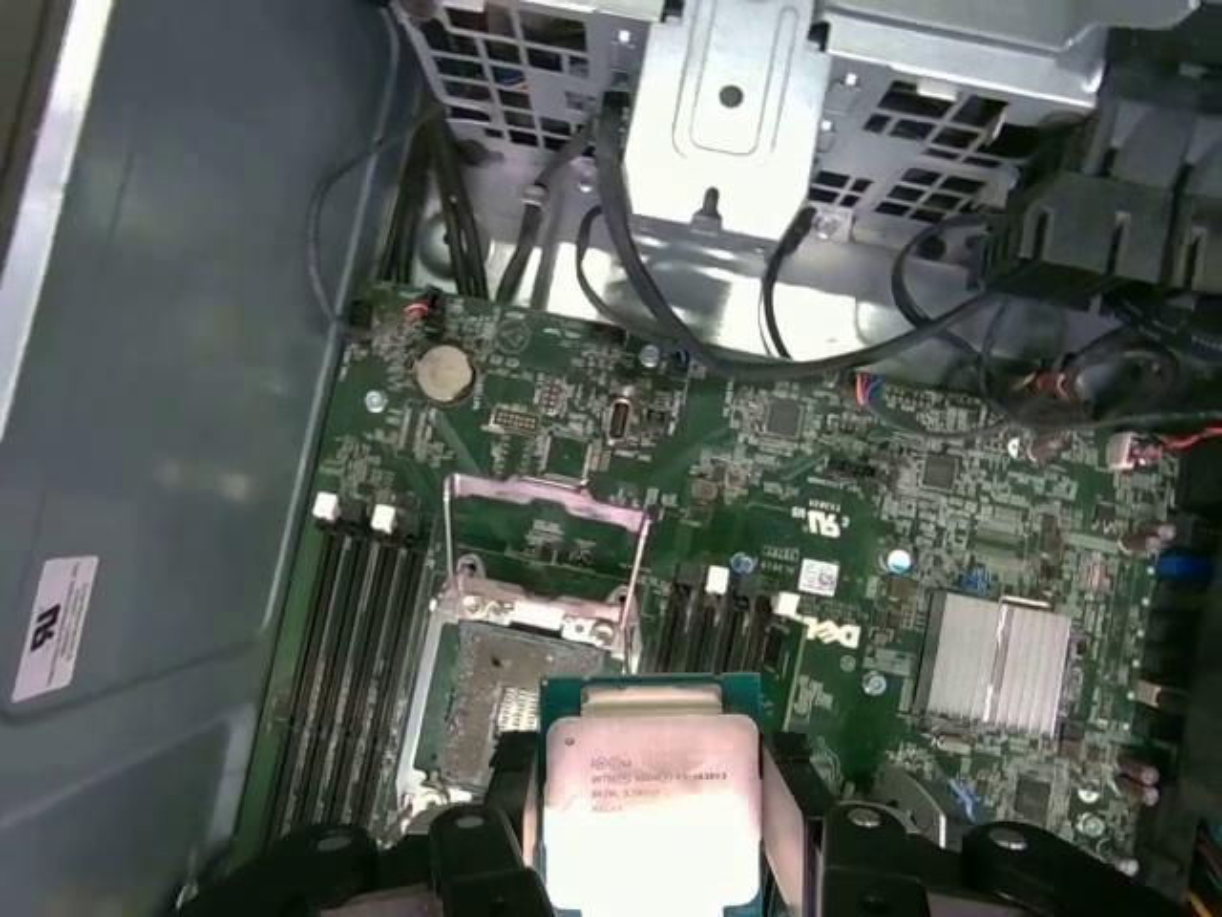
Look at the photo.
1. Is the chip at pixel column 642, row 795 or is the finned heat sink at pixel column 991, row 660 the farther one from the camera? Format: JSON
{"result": "finned heat sink"}
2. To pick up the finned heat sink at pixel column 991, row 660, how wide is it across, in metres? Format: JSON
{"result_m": 0.046}
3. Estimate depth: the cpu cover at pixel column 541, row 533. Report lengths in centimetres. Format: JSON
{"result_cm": 27.1}
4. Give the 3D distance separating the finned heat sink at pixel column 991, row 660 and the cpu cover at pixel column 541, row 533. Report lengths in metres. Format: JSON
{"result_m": 0.160}
